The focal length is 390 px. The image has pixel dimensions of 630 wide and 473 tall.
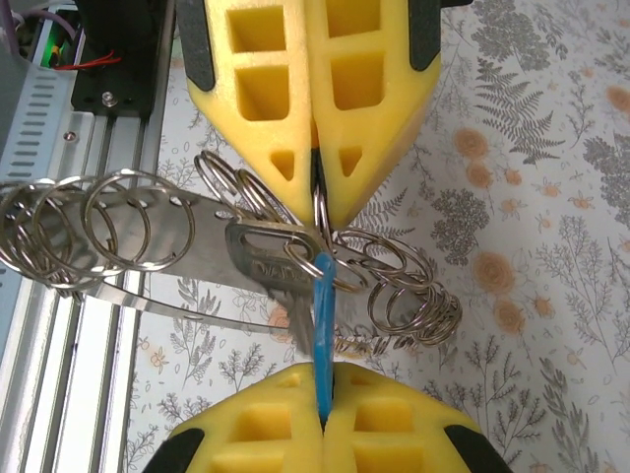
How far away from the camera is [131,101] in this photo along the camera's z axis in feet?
1.204

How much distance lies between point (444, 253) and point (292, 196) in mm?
304

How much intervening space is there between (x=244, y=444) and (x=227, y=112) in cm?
6.1

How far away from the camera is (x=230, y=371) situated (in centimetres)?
29.3

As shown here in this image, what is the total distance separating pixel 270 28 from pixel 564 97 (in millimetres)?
517

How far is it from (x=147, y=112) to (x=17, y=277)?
180 millimetres

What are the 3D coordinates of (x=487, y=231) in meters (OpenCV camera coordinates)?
(0.167, -0.005, 0.376)

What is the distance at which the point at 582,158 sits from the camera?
1.418 feet

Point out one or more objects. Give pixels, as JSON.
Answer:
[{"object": "flat metal key", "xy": [268, 264]}]

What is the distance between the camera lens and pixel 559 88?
0.474 m

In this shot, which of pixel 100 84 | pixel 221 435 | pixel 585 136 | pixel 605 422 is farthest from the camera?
pixel 585 136

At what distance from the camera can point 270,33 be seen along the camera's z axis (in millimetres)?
79

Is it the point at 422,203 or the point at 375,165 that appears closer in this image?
the point at 375,165

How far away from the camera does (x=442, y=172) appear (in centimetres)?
39.6

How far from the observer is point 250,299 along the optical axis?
12.45 inches

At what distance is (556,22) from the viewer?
0.527m

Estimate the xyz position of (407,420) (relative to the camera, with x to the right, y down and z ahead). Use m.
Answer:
(0.016, 0.033, 0.069)

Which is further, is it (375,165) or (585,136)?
(585,136)
